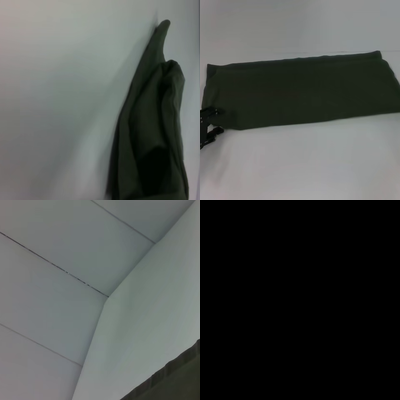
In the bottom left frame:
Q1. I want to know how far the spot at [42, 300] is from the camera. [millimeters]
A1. 1183 mm

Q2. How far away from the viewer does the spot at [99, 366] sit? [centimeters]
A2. 90.7 cm

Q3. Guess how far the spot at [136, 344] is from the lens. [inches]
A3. 28.6 in

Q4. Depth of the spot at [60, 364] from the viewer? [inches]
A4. 42.2 in

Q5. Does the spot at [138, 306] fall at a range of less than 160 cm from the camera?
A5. yep

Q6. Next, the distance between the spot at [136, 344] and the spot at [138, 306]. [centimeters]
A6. 18.0 cm

